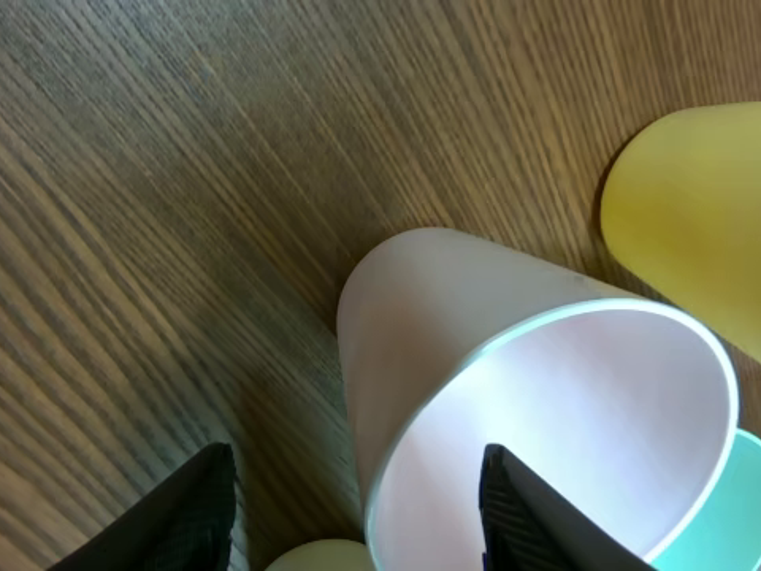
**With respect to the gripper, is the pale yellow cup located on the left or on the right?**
right

